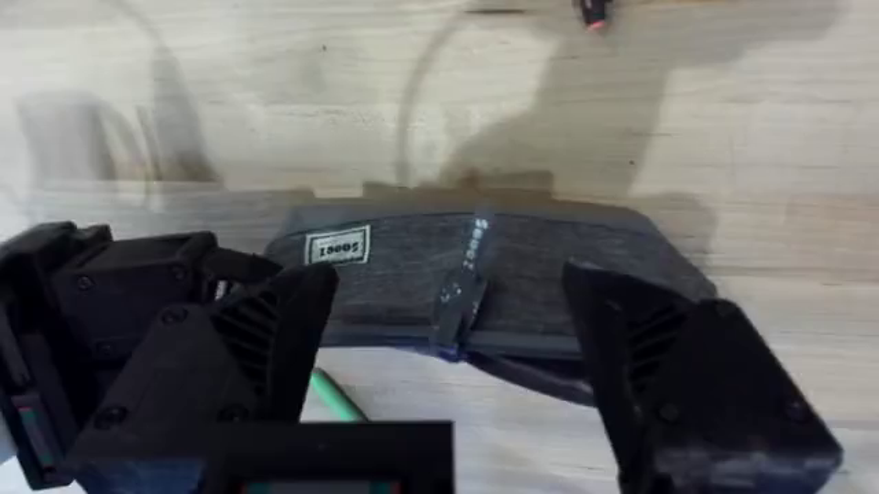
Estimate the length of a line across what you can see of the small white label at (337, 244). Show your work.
Physical size ≈ 3.5 cm
Edge pixels: (304, 247), (370, 243)
Size in pixels = √((370 - 304)² + (247 - 243)²) = 66 px
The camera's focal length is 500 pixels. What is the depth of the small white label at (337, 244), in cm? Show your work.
Depth = focal length × physical size / size in pixels = 500 × 3.5 / 66 = 26.5 cm
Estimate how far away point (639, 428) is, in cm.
10.9
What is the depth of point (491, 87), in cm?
26.2
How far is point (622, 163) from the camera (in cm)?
26.3
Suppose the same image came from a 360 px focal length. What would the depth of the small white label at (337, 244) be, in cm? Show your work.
Depth = focal length × physical size / size in pixels = 360 × 3.5 / 66 = 19.1 cm
